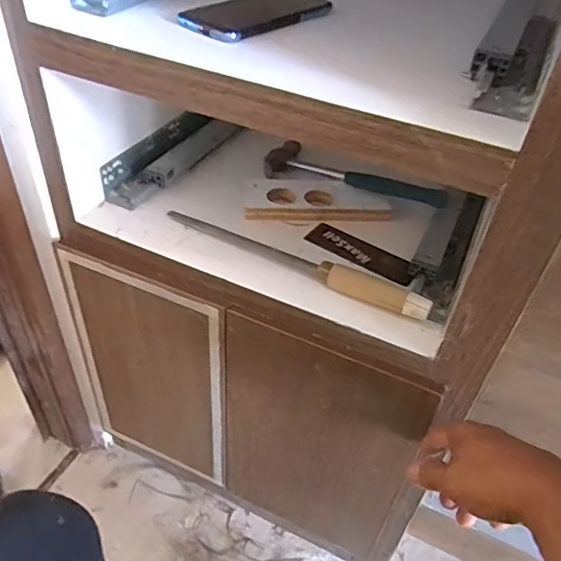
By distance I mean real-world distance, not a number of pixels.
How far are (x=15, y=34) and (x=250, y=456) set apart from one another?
0.566 meters

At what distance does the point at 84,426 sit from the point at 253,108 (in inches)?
26.74

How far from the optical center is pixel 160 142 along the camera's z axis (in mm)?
696

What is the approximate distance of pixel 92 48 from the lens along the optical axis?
0.448 metres

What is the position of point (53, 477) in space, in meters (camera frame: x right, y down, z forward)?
(-0.387, 0.336, 0.898)

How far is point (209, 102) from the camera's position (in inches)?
16.87

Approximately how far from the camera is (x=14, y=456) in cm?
92.0

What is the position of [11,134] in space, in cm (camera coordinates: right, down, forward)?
(-27.9, -15.1, 54.6)

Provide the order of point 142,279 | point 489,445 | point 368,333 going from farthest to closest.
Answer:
point 142,279, point 368,333, point 489,445

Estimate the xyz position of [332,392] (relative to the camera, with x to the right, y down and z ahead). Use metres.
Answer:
(0.056, 0.121, 0.569)

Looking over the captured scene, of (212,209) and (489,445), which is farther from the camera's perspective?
(212,209)

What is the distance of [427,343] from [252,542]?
521 millimetres

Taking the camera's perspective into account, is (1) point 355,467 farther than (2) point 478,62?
Yes

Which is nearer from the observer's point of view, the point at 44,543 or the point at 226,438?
the point at 44,543

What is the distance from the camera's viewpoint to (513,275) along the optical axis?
401mm

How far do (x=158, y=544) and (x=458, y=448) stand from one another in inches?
23.73

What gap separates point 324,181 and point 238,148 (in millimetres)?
136

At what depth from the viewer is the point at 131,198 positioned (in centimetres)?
63.6

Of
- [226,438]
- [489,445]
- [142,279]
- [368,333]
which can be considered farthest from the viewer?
[226,438]

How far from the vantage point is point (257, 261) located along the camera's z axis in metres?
0.568

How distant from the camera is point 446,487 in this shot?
0.417 m

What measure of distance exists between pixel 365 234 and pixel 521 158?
0.273 metres

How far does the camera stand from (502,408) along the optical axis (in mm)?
594
